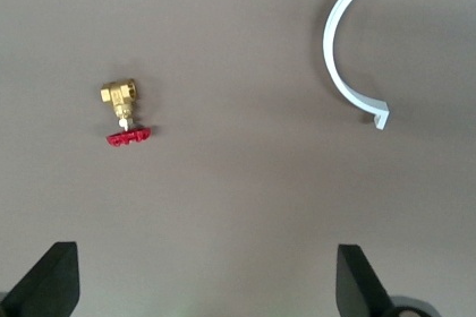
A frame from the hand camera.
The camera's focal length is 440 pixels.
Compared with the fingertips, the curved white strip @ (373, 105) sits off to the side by 16.7 cm right.
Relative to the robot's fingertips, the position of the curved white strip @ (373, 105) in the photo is higher.
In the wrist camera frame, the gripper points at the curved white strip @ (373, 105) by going up.
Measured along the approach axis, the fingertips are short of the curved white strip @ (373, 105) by 33.8 cm.
